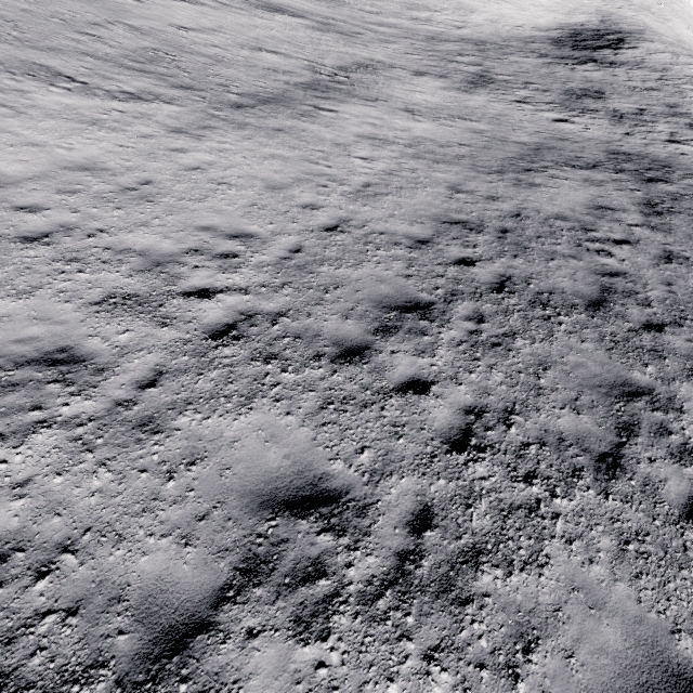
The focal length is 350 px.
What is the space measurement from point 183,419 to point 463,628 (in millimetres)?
4025

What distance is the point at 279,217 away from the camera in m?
8.37

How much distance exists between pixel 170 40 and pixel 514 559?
70.5ft

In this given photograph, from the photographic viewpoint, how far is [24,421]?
4312 mm

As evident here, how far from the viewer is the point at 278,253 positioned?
24.4 feet

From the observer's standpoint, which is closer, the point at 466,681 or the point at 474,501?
the point at 466,681

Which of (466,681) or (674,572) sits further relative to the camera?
(674,572)

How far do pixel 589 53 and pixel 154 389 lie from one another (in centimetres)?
5056

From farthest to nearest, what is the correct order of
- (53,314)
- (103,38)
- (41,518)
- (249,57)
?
1. (249,57)
2. (103,38)
3. (53,314)
4. (41,518)

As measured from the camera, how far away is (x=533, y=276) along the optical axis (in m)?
8.13

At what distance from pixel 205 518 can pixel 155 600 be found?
0.80 metres

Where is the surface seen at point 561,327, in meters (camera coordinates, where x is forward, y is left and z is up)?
(6.98, -4.33, 0.38)

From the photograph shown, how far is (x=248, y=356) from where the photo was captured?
18.0 ft

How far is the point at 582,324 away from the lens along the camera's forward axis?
7137mm

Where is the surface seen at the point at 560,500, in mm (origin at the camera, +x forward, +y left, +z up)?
(4547, -2806, -2025)

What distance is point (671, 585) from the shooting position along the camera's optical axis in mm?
4031

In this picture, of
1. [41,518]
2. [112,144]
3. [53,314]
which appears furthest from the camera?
[112,144]

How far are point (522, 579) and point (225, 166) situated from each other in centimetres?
1077

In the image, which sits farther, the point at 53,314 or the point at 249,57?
the point at 249,57

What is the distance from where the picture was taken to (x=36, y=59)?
10.9 meters

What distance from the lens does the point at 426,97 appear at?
1758cm

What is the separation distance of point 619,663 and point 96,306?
812cm

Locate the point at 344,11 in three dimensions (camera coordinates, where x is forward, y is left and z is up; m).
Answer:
(35.00, 0.16, 33.85)
